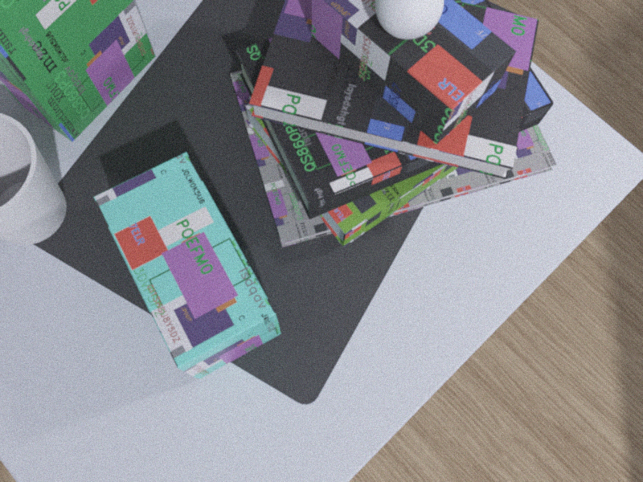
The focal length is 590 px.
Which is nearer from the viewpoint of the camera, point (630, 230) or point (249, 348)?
point (249, 348)

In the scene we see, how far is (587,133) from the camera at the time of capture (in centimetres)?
47.7

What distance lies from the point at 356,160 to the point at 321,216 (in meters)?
0.06

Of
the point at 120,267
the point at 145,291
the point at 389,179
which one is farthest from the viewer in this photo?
the point at 120,267

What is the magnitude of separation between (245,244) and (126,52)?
176 millimetres

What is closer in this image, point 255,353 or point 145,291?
point 145,291

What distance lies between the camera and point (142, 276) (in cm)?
35.5

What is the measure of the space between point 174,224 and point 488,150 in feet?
0.67

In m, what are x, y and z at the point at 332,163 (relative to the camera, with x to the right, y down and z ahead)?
(0.007, -0.051, 0.389)

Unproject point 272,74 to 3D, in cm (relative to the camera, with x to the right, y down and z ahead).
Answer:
(-3.2, -11.0, 39.0)

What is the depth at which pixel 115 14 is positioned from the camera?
419 mm

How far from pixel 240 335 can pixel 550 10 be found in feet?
4.53

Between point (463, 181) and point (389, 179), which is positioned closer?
point (389, 179)

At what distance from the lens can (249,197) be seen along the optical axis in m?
0.45

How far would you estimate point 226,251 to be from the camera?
36.1 centimetres

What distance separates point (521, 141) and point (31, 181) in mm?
353

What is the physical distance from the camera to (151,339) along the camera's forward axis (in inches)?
16.39

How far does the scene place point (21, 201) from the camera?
0.37 meters

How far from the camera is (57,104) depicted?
422 millimetres

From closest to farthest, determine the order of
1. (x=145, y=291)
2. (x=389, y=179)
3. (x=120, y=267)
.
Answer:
(x=145, y=291)
(x=389, y=179)
(x=120, y=267)

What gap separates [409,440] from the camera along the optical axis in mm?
1109

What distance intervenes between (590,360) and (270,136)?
984mm

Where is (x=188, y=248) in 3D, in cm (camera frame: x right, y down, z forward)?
(-8.1, 0.5, 36.1)
